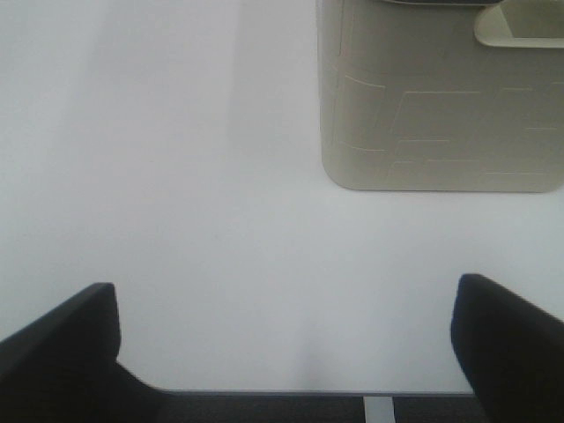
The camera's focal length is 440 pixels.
Question: What distance separates the point at (182, 35) from the camera (mm)? Roughly is fine. Don't use digits.
Answer: five hundred seven millimetres

Question: What distance separates the point at (329, 177) from the camera (mm)? Roughly is fine. Don't use digits.
Answer: four hundred two millimetres

Question: What distance separates the point at (132, 377) from the camera (mm)? Roughly is fine. Don't use digits.
Answer: three hundred nine millimetres

Question: What distance separates the point at (454, 150) from the camera (mm)? Roughly is fine. Don't use digits.
Answer: three hundred thirty-four millimetres

Question: What distance separates the point at (343, 335) from the camera (mm)? Roughly is fine. Don't use digits.
Answer: three hundred twenty-six millimetres

Question: What distance separates the point at (428, 328) from the camera (mm)? Roughly is fine. Don't use digits.
Answer: three hundred twenty-nine millimetres

